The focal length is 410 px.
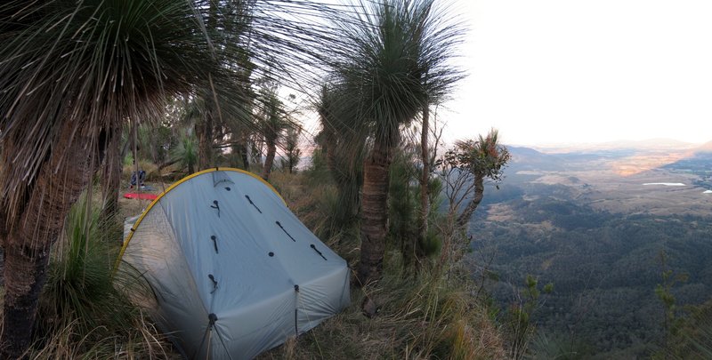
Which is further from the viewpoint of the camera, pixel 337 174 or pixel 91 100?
pixel 337 174

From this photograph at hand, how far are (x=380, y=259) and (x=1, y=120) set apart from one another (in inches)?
197

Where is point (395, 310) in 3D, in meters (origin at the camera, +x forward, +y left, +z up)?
(5.04, -0.49, -1.62)

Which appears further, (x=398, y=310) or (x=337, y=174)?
(x=337, y=174)

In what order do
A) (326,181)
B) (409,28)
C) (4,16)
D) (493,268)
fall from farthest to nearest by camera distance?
(326,181)
(493,268)
(409,28)
(4,16)

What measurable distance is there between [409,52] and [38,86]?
4.25 meters

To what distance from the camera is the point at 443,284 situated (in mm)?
5332

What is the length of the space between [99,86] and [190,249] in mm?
3242

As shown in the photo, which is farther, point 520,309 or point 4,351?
point 520,309

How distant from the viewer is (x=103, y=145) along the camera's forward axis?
155 centimetres

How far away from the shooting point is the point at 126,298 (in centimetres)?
313

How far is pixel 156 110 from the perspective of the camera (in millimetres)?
1521

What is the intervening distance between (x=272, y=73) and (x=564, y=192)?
38.3 m

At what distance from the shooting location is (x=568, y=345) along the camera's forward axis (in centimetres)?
481

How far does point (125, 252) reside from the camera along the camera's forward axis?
4.38 metres

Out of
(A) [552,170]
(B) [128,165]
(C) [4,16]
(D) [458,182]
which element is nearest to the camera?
(C) [4,16]

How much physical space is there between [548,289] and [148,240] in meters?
5.52

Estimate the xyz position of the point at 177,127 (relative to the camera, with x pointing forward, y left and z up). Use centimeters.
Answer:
(205, 90, 26)

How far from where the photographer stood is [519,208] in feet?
86.5

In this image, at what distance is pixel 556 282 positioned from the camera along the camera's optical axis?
11344mm

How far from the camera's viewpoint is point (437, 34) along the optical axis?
494 centimetres

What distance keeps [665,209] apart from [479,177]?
29763mm

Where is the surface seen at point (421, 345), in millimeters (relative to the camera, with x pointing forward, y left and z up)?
(4246, -684, -1731)
